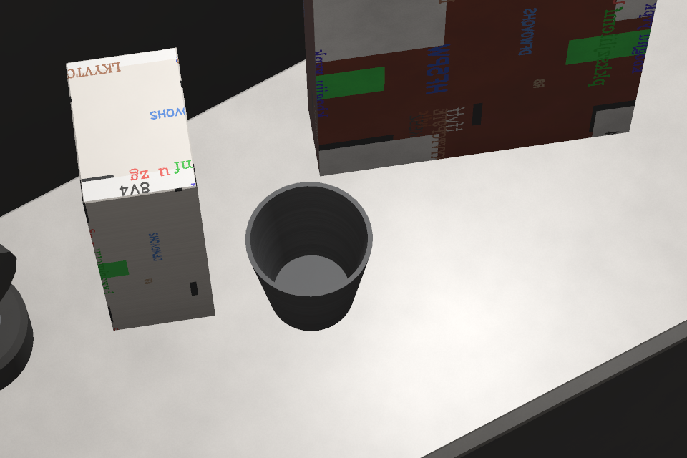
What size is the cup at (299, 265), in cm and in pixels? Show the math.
Real span ≈ 9.1 cm
Opposite edges: (280, 317), (329, 185)
Span in the image = √((329 − 280)² + (317 − 185)²) = 141 px
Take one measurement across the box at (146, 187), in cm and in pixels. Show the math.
Real span ≈ 6.3 cm
Opposite edges: (82, 197), (195, 181)
Span in the image = √((195 − 82)² + (197 − 181)²) = 114 px
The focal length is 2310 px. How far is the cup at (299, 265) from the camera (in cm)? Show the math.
Distance = focal length × real span ÷ span in the image = 2310 × 9.1 ÷ 141 = 149.1 cm
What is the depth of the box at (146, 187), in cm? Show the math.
Distance = focal length × real span ÷ span in the image = 2310 × 6.3 ÷ 114 = 127.7 cm
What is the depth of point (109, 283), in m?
1.38
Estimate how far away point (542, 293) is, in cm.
145.4
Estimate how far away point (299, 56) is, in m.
1.71
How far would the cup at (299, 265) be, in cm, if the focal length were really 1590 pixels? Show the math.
Distance = focal length × real span ÷ span in the image = 1590 × 9.1 ÷ 141 = 102.6 cm
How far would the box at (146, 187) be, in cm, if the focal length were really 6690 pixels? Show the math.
Distance = focal length × real span ÷ span in the image = 6690 × 6.3 ÷ 114 = 369.7 cm
